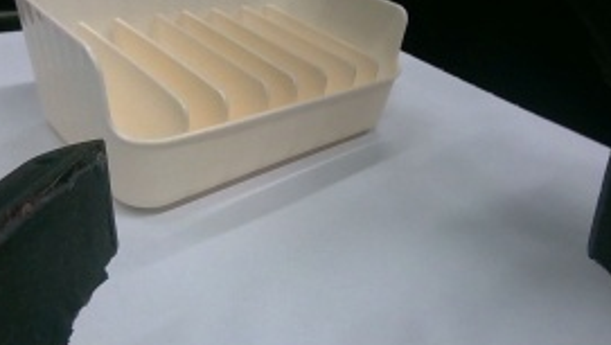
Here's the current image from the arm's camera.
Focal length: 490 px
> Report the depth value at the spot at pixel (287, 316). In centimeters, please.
22.6 cm.
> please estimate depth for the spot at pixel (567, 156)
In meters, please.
0.408 m.
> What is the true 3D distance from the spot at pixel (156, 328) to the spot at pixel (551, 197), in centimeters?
28.0 cm.
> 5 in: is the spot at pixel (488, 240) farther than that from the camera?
Yep.
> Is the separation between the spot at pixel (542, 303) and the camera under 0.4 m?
Yep.
